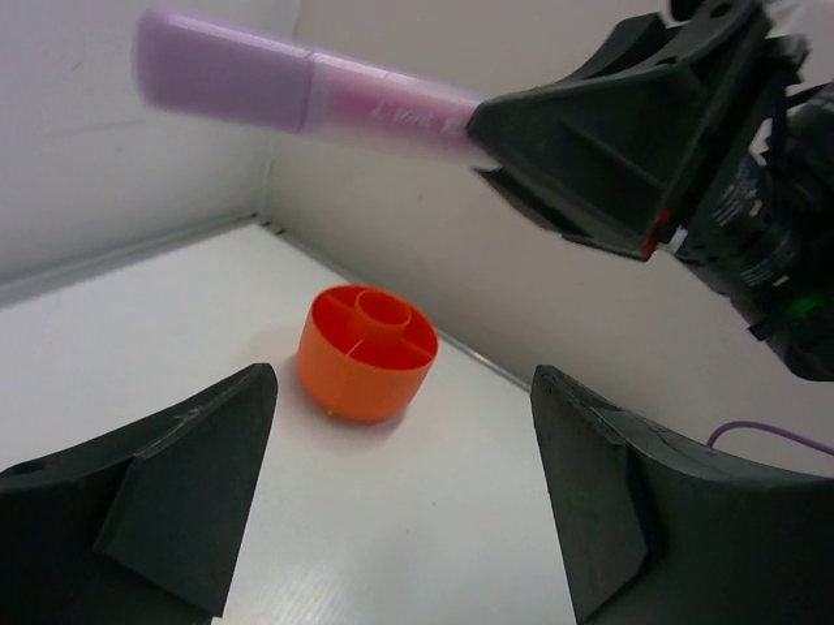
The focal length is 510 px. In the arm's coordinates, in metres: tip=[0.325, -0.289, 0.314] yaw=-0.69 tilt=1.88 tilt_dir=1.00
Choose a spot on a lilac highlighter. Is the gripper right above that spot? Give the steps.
Lilac highlighter: at (201, 65)
Going straight down, the gripper lands: below the image
Error right in the image ≈ -0.073 m
Error up in the image ≈ 0.020 m
Image right, in the arm's axes = (cos(yaw), sin(yaw)) = (cos(-0.69), sin(-0.69)) = (0.771, -0.637)
Image up, in the arm's axes = (-sin(yaw), cos(yaw)) = (0.637, 0.771)
Move = error right · image right + error up · image up = -0.073 · (0.771, -0.637) + 0.020 · (0.637, 0.771) = (-0.044, 0.062) m
Target = tip + move = (0.325, -0.289) + (-0.044, 0.062) = (0.281, -0.227) m
Distance to move = √((-0.044)² + 0.062²) = 0.076 m
Lined up (within 0.02 m)? 0.076 ≥ 0.02, so no
